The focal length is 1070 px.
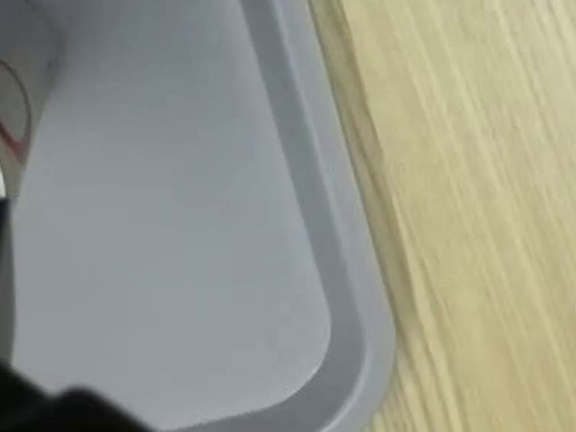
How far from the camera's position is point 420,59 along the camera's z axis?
1.144ft

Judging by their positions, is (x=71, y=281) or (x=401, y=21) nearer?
(x=401, y=21)

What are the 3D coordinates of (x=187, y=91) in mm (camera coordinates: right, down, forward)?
(-32, -40, 343)

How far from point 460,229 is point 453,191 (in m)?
0.015

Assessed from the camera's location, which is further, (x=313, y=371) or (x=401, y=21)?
(x=313, y=371)

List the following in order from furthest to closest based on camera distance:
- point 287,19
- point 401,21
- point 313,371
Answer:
1. point 313,371
2. point 401,21
3. point 287,19

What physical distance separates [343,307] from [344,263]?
22mm

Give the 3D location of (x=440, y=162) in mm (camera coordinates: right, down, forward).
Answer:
(49, -18, 366)

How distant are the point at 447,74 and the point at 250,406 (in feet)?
0.459

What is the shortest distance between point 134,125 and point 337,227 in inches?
2.87

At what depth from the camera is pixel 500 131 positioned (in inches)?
14.30

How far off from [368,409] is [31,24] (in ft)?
0.584

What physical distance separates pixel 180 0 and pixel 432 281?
133mm

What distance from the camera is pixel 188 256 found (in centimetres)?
37.0

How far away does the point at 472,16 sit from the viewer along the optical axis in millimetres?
344

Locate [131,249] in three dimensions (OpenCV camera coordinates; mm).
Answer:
(-54, 11, 367)

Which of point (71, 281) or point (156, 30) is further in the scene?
point (71, 281)

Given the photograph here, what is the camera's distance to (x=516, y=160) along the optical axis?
36.8cm

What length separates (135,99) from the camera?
342 mm

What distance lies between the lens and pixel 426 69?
0.351 metres

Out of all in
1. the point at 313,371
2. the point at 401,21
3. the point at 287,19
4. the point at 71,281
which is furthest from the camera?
the point at 313,371

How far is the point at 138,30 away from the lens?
0.332m

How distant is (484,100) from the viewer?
14.07 inches
